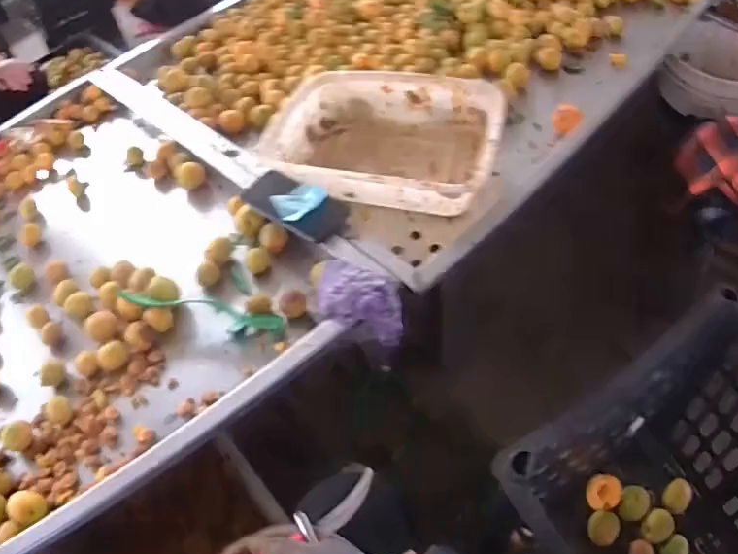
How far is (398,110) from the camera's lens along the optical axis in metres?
1.11

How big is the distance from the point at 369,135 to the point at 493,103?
0.803 feet

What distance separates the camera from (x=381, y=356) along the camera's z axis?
1.27 m

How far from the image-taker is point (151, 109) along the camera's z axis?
1.21 meters

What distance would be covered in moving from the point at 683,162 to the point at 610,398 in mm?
689

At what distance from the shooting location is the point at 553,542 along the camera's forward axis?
0.45 metres

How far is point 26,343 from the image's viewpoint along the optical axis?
32.65 inches

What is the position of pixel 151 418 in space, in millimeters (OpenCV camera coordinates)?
(-275, 189, 727)

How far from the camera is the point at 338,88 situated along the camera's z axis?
1.10 m

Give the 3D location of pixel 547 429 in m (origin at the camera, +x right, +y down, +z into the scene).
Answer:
(0.164, 0.132, 0.503)

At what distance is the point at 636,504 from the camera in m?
0.67

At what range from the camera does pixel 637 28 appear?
1282 mm

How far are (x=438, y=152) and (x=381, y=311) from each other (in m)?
0.42

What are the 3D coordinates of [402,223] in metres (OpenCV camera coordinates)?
(0.054, -0.084, 0.951)

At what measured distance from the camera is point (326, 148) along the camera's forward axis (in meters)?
1.08
